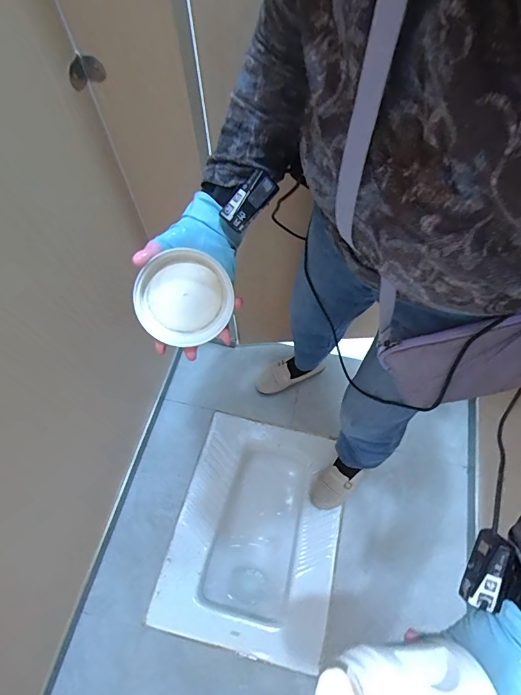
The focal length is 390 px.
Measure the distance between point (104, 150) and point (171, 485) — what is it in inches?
35.46

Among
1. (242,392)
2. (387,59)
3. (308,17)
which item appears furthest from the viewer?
(242,392)

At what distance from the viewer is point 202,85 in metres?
0.569

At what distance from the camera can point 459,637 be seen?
413mm

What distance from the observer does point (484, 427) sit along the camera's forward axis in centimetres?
108.7

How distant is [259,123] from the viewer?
1.368 ft

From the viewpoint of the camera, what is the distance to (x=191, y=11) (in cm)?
48.7

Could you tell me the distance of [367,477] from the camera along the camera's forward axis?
114.6 cm

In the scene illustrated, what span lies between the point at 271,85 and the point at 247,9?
0.573 ft

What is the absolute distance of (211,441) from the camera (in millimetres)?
1224

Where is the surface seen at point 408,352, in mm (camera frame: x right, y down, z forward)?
(194, 7, 508)

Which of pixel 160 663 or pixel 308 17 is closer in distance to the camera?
pixel 308 17

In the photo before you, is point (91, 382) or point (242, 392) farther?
point (242, 392)

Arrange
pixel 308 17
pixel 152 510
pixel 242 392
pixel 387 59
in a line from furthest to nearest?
pixel 242 392 → pixel 152 510 → pixel 308 17 → pixel 387 59

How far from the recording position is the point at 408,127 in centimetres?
23.7

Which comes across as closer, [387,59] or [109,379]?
[387,59]

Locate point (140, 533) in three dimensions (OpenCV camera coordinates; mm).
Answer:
(-341, 528, 1103)

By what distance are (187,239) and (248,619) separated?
3.313 feet

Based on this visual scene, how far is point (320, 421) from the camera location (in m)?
1.224

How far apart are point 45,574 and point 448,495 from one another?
3.648 ft

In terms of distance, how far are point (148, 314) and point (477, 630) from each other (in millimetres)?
482

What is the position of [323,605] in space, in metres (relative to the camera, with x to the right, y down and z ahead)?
(0.163, 0.669, 1.005)

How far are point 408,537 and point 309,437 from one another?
384 mm
